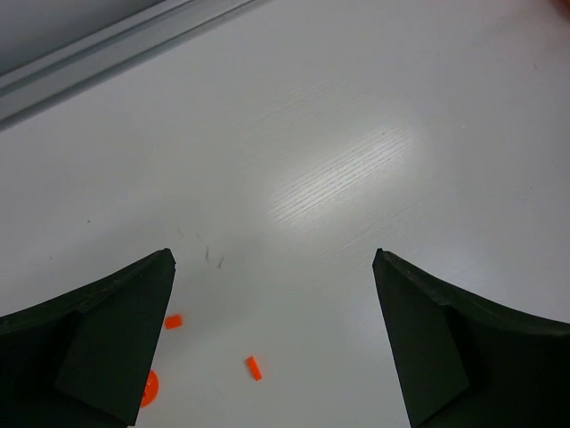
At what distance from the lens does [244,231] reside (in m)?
0.387

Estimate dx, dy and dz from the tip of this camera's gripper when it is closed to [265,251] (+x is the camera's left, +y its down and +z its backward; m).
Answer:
(0.018, 0.023, -0.241)

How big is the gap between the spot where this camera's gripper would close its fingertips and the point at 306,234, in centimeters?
24.9

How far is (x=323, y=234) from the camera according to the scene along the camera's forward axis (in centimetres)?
40.0

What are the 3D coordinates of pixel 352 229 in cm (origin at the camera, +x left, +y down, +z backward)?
(-7.4, 1.7, -40.5)

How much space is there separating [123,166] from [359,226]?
0.269m

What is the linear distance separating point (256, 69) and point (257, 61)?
0.010 meters

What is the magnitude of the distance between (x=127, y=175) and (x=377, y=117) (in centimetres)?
28.8

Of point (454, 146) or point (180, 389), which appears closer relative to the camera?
point (180, 389)

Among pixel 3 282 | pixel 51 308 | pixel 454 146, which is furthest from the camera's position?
pixel 454 146

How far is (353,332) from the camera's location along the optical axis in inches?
15.86

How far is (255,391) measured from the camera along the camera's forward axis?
0.386 meters

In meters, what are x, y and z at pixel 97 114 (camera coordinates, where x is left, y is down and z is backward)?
(0.202, -0.105, -0.366)

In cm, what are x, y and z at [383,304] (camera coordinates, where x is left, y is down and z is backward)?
(-3.8, 3.6, -13.8)

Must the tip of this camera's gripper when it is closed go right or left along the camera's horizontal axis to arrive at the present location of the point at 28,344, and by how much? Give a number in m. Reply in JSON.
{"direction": "left", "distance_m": 0.043}

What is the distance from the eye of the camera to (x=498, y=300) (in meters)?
0.430

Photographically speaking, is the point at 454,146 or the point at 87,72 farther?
the point at 454,146

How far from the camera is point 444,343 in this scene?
0.085 m

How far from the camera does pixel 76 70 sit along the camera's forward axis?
37.1 centimetres

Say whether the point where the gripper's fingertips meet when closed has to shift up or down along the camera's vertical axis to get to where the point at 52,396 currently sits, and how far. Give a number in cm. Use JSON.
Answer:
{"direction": "down", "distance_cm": 2.0}

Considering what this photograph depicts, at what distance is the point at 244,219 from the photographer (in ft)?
1.269

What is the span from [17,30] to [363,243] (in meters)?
0.422

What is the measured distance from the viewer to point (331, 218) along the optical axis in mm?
401

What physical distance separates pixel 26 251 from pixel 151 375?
0.597 ft

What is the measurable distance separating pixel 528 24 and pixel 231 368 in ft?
1.829

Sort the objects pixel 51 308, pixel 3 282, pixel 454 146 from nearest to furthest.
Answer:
pixel 51 308, pixel 3 282, pixel 454 146

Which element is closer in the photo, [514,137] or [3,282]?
[3,282]
